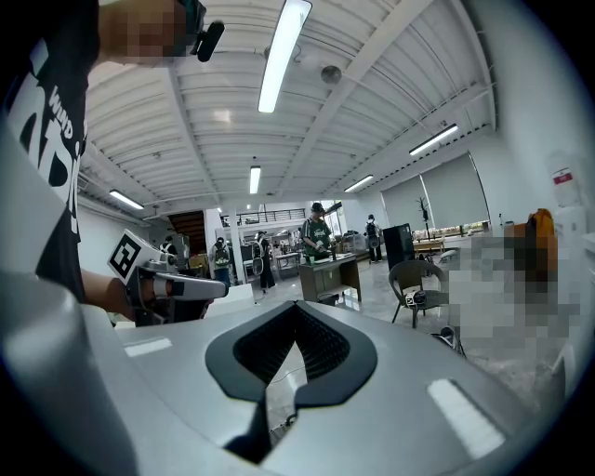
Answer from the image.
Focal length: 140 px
In this image, the depth of the spot at pixel (203, 168) is roughly 2.20 meters.
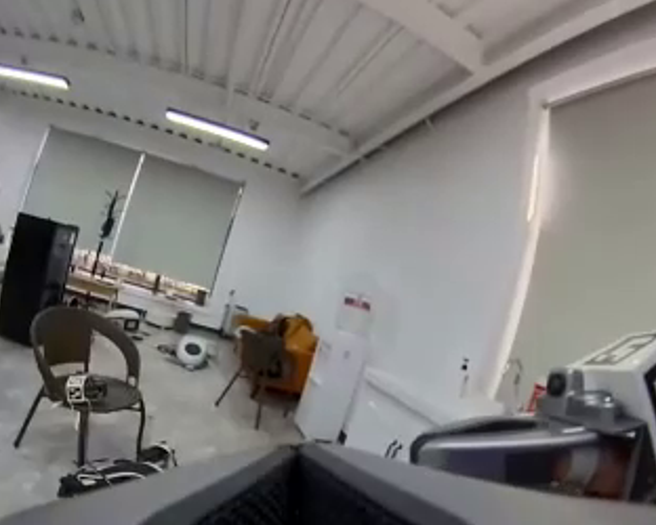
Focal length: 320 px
In this image, the depth of the spot at pixel (26, 303) is roughly 1.77 meters.
